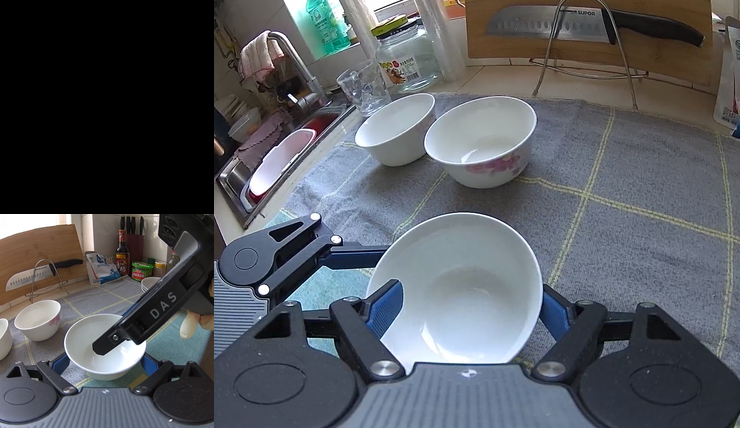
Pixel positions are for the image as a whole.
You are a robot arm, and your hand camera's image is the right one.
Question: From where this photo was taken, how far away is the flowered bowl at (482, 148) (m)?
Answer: 0.305 m

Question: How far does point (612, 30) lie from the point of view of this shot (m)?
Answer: 0.253 m

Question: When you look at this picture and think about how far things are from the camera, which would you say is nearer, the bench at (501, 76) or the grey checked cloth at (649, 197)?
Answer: The grey checked cloth

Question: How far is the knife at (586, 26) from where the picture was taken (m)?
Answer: 0.269 m

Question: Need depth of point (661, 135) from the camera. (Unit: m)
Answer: 0.260 m

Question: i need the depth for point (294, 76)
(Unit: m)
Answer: 0.756 m

